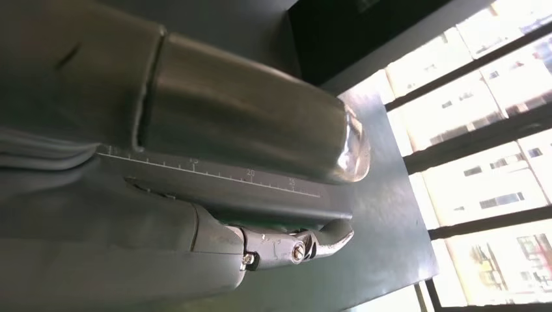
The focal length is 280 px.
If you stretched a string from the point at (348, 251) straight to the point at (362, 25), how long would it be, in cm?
Around 22.5cm.
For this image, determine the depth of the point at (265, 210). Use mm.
Estimated at 194mm.
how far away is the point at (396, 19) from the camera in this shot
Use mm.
Around 242mm.
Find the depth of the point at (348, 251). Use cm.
29.0cm, roughly.
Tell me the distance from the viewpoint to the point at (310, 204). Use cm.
Somewhere near 22.7cm.
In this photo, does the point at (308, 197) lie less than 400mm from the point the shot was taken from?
Yes.
